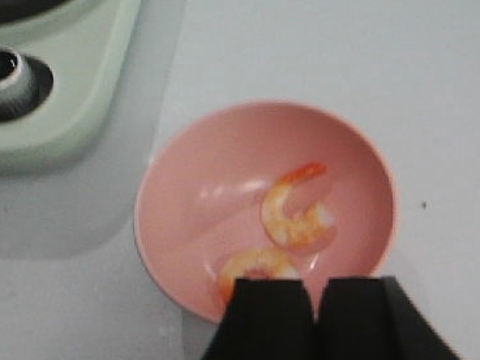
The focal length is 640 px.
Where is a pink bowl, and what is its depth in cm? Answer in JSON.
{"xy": [197, 183], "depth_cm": 36.8}
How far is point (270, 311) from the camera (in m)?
0.10
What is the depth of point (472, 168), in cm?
40.7
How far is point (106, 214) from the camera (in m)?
0.39
